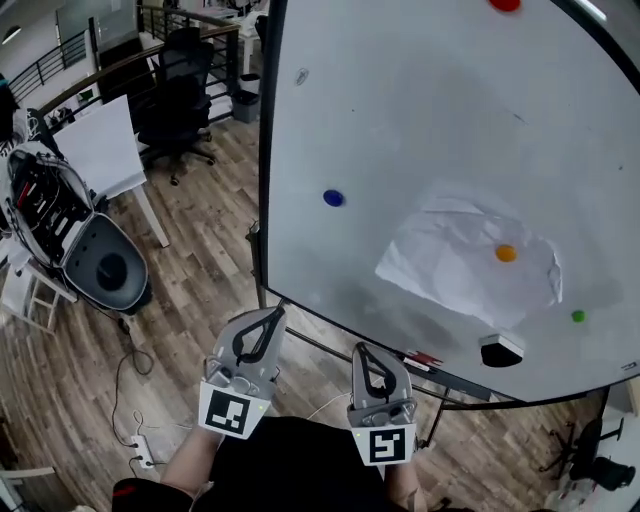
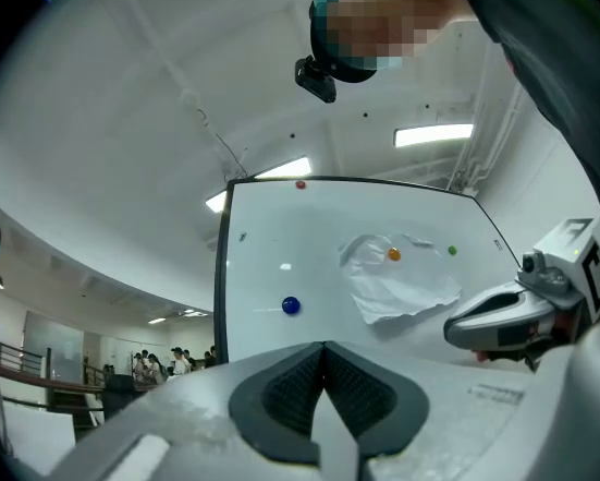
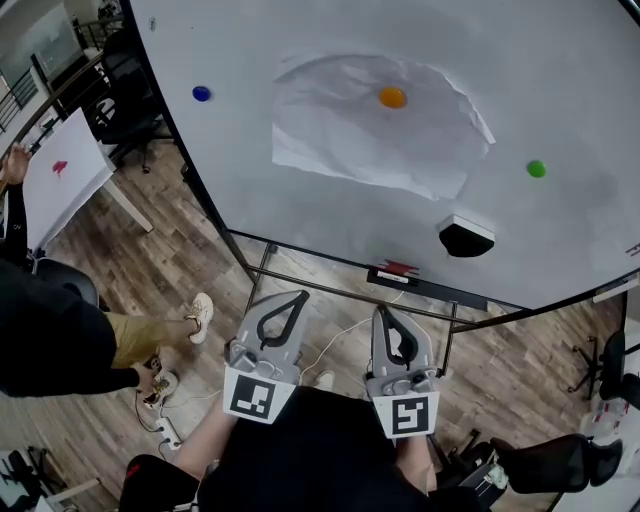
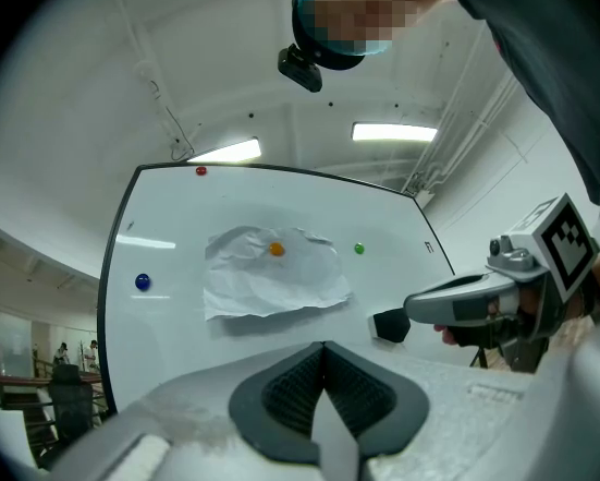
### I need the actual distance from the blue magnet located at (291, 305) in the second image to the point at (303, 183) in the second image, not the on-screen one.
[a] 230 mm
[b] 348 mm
b

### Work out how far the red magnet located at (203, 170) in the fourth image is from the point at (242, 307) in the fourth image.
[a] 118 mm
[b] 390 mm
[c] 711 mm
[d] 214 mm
b

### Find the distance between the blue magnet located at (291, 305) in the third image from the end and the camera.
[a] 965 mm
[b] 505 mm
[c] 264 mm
c

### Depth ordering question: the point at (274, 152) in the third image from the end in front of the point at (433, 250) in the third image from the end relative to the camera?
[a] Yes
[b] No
b

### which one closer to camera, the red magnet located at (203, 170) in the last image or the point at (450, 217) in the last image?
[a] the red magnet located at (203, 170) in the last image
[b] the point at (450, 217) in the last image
a

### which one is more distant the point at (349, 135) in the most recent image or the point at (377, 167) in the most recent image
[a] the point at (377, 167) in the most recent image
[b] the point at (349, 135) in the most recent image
a

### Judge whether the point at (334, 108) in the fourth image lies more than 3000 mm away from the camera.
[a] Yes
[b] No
b

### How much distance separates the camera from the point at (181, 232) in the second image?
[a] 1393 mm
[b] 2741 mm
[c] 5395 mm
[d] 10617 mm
b

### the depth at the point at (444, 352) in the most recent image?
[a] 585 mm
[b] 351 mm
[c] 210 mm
b

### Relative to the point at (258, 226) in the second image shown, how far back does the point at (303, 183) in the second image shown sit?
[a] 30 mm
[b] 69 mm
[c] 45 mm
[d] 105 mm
d

